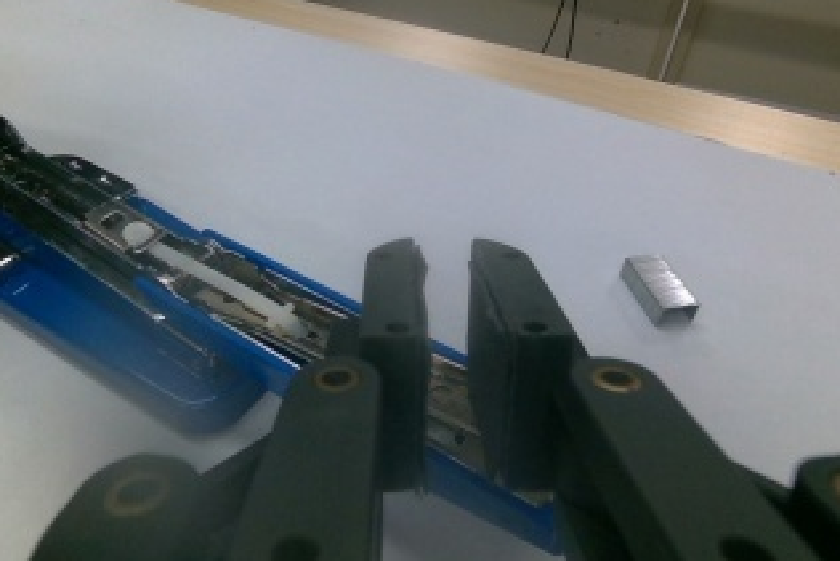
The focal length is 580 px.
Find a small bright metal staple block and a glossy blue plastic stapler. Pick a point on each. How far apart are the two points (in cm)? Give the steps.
Small bright metal staple block: pixel (660, 288), depth ≈ 17.9 cm
Glossy blue plastic stapler: pixel (115, 320), depth ≈ 15.9 cm
Gap across the image ≈ 16.0 cm
Depth gap = 17.9 - 15.9 = 2.0 cm
Distance = sqrt(gap across the image^2 + depth gap^2) = sqrt(16.0^2 + 2.0^2) = 16.1 cm
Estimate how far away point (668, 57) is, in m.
1.260
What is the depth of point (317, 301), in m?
0.136
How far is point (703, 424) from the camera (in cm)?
15.0
